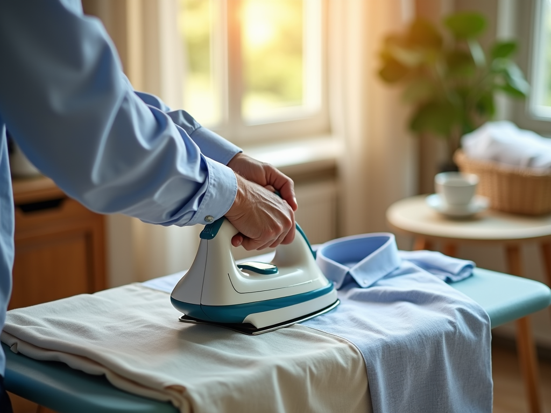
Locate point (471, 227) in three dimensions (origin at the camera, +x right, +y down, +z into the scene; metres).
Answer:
(0.58, 0.06, 2.03)

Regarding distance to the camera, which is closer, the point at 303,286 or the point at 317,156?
the point at 303,286

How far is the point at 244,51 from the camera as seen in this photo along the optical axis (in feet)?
8.75

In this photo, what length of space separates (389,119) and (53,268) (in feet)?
4.50

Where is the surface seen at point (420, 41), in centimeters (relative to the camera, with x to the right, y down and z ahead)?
(53, -60, 248)

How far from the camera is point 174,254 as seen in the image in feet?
7.05

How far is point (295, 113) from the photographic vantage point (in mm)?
2922

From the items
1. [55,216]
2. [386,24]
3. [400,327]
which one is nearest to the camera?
[400,327]

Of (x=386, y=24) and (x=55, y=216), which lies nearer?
(x=55, y=216)

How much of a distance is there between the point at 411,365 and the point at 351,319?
0.40ft

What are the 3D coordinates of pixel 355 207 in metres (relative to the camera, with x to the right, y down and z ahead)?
(0.32, 0.01, 2.72)

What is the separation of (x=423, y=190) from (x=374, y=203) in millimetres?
300

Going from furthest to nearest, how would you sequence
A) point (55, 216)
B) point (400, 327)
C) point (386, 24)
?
point (386, 24)
point (55, 216)
point (400, 327)

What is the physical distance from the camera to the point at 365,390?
96 centimetres

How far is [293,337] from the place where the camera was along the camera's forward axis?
3.33 feet

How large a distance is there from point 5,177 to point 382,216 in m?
1.96

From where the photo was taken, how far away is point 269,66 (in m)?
2.81

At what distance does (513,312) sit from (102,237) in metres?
1.31

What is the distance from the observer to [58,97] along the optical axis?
2.63ft

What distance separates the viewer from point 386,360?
3.22ft

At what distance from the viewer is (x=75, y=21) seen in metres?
0.80

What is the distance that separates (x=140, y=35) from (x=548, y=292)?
135cm
